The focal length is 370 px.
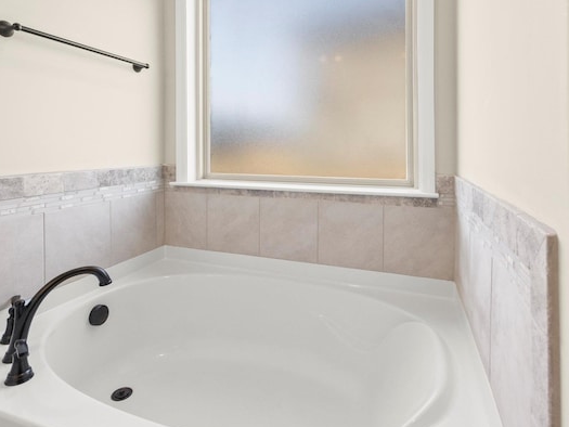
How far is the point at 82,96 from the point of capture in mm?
1584

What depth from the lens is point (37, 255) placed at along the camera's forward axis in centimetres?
142

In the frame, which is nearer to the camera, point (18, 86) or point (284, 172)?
point (18, 86)

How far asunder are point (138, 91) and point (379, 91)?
1219 mm

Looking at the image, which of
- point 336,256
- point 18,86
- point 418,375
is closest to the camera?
point 418,375

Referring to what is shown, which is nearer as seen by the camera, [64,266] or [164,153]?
[64,266]

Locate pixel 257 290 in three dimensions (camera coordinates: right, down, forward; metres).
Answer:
(-0.13, 0.37, 1.77)

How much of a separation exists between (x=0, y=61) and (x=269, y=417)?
5.21 feet

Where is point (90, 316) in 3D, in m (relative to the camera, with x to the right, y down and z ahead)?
(-0.79, 0.42, 1.52)

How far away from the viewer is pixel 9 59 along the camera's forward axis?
1.29 meters

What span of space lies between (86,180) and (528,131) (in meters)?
1.61

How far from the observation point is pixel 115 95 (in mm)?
1751

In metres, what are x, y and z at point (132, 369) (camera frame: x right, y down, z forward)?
(-0.68, 0.70, 1.66)

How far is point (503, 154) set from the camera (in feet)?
2.54

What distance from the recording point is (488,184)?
3.06 feet

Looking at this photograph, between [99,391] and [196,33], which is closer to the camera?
[99,391]

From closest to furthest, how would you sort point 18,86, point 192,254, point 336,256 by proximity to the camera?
1. point 18,86
2. point 336,256
3. point 192,254

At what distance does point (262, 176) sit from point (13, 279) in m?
1.21

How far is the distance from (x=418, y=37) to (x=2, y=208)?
173cm

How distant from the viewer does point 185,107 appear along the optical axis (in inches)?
80.1

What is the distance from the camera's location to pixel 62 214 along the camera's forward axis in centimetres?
151

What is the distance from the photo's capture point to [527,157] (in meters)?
0.61

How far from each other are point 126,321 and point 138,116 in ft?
3.32
